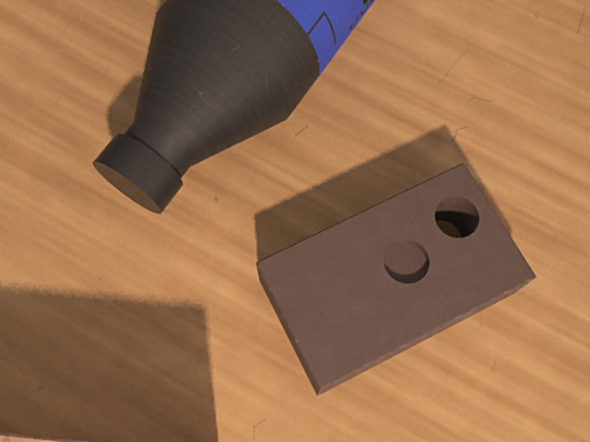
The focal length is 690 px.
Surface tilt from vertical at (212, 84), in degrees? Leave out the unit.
55
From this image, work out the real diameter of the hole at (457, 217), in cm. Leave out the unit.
1.6
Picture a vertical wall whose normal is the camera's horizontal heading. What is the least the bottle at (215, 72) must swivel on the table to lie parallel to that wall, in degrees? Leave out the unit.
57
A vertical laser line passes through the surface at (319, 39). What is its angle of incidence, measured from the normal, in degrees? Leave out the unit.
65
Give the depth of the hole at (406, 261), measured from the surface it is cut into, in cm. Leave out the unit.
0.4
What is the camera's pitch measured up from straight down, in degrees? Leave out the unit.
19
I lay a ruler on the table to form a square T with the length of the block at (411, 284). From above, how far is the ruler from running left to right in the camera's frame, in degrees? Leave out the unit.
63
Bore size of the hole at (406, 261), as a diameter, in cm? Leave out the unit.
1.6
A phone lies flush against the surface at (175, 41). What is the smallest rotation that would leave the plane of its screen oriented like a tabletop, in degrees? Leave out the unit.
32
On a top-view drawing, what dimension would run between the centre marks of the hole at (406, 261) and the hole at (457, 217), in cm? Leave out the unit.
2.5
